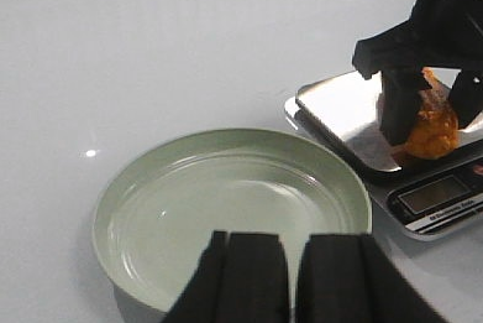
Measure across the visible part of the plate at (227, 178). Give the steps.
Real span ≈ 19.6 cm
Edges: (93, 231), (369, 201)
Apparent span = √((369 - 93)² + (231 - 201)²) = 278 px
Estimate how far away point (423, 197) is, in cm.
45.6
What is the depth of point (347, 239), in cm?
10.8
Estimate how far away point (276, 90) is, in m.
0.625
